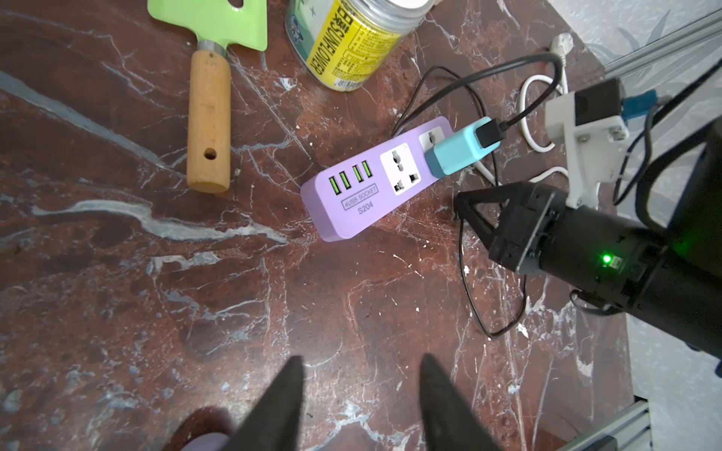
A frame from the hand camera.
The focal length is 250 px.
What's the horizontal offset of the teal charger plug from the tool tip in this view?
3.1 inches to the right
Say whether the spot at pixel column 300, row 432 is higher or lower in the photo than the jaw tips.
lower
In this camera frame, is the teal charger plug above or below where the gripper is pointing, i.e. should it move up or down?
up
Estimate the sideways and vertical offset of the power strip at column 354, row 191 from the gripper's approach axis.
0.1 inches to the left; 0.9 inches up
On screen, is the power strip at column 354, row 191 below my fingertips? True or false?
false
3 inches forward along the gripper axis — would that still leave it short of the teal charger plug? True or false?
true
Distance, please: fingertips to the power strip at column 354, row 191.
4.6 inches
